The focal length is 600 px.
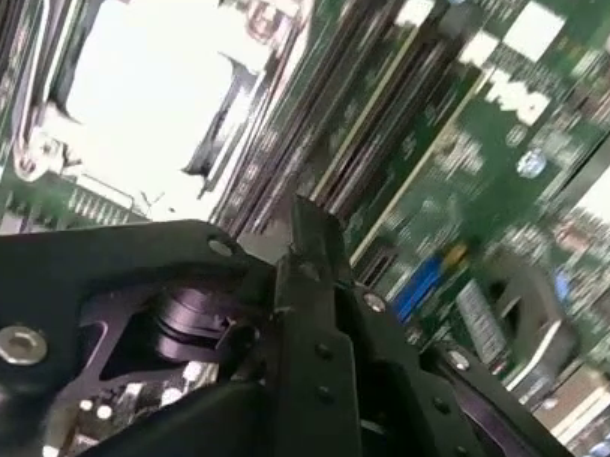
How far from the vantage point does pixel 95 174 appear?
0.20 meters

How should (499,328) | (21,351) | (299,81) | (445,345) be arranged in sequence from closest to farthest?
(21,351) → (445,345) → (499,328) → (299,81)

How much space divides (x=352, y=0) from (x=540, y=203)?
3.65 inches

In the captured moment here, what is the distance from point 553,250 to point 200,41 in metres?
0.14

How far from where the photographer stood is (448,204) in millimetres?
208

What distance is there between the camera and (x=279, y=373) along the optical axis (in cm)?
8.6

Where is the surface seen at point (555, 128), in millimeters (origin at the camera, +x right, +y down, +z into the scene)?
(80, -32, 196)

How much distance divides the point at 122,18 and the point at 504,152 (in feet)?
0.42

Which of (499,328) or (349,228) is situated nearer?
(499,328)

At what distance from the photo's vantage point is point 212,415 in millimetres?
79

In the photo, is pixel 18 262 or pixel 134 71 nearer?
pixel 18 262

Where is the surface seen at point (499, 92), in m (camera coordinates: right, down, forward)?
(0.060, -0.042, 0.191)

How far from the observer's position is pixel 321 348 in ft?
0.32

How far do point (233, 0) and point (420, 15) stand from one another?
0.05 metres

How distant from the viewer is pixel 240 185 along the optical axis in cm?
20.4

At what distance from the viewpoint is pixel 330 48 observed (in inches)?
7.24

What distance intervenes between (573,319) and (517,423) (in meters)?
0.13

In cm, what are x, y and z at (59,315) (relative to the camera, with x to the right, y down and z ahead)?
(-3.3, 1.2, 7.7)

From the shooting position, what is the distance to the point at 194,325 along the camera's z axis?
4.47 inches

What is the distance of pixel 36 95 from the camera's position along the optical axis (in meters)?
0.19

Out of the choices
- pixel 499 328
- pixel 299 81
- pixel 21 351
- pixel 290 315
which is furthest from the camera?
pixel 299 81

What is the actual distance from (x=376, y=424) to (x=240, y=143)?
118 millimetres

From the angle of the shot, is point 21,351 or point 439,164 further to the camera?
point 439,164
